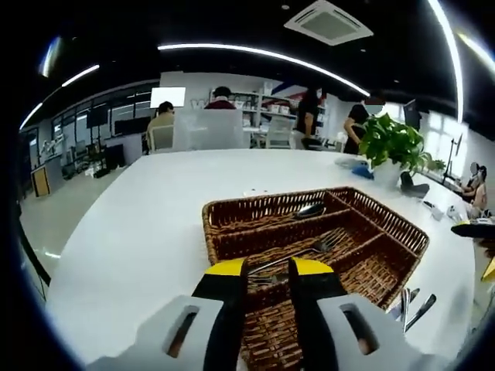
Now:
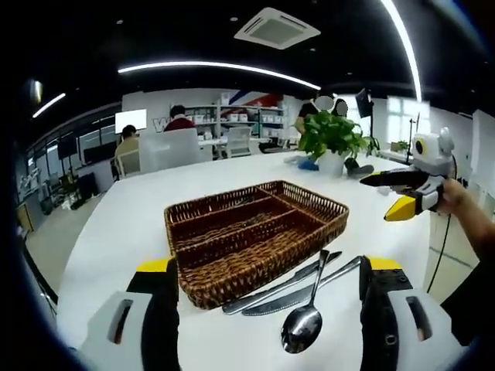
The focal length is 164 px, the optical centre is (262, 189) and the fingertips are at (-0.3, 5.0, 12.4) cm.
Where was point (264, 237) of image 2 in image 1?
[348, 267]
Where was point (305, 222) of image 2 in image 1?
[386, 249]
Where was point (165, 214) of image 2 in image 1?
[204, 212]
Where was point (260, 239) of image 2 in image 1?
[343, 270]
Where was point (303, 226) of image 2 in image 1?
[382, 253]
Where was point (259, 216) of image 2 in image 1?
[330, 232]
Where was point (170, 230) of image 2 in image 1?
[212, 239]
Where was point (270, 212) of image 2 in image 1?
[342, 227]
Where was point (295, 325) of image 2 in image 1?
out of view
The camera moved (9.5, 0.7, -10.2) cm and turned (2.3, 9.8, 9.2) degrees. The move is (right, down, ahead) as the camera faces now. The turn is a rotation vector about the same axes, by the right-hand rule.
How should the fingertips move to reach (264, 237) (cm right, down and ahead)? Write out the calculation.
In image 1: (348, 267)
Lens distortion: too large to triangulate
Depth by eye ~ 29.8 cm
Right of the camera ~ 0.5 cm
Down from the camera ~ 8.9 cm
From the fingertips = (right, down, depth) - fingertips = (0.5, 8.9, 29.8) - (-0.3, 5.0, 12.4) = (0.8, 3.9, 17.4) cm
Is that point where the fingertips would close? no
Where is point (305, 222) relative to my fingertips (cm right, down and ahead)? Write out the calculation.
In image 1: (386, 249)
Lens distortion: too large to triangulate
Depth by eye ~ 32.0 cm
Right of the camera ~ 8.8 cm
Down from the camera ~ 6.7 cm
From the fingertips = (right, down, depth) - fingertips = (8.8, 6.7, 32.0) - (-0.3, 5.0, 12.4) = (9.1, 1.7, 19.6) cm
Is that point where the fingertips would close? no
